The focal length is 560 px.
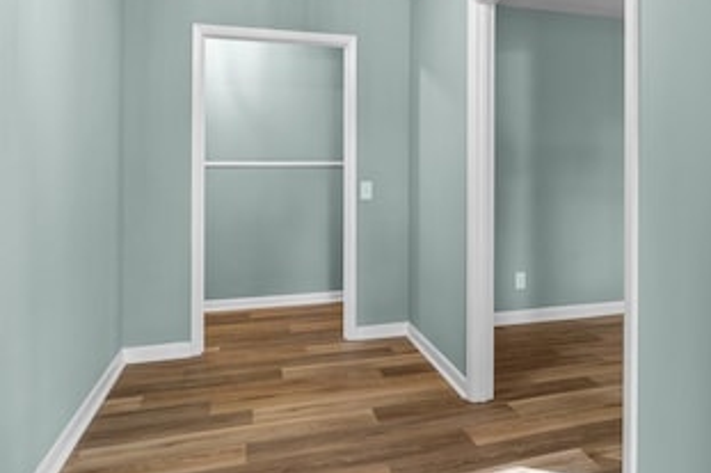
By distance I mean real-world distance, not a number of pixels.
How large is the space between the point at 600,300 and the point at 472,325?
77.5 inches

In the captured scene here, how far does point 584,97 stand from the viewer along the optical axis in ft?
13.2

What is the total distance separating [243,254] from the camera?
4911 mm

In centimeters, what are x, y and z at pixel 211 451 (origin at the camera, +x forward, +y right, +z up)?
(259, -55, -86)

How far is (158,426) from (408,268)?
5.83 feet

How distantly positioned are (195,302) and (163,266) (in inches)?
11.7

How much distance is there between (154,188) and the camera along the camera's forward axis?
366 cm

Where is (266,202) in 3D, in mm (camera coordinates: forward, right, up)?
(4931, -691, 328)

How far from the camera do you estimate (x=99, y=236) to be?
10.3 ft

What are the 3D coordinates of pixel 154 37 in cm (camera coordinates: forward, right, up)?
(350, -116, 122)

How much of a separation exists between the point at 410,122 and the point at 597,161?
1555 millimetres

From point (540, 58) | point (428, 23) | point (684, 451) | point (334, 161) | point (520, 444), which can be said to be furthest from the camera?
point (334, 161)

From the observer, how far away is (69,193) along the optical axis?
2.59 metres

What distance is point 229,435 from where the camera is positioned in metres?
2.72

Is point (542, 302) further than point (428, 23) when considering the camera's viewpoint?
Yes

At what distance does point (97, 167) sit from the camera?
3024 millimetres

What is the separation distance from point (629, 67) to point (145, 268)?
3.08 m

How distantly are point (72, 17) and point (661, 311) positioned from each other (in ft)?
8.25

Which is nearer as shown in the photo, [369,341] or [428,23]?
[428,23]

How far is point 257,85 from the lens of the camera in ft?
15.7

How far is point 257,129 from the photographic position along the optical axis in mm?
4859

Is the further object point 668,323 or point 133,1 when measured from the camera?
point 133,1

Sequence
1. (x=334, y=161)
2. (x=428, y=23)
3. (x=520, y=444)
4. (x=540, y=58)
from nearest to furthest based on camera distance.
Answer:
(x=520, y=444), (x=428, y=23), (x=540, y=58), (x=334, y=161)
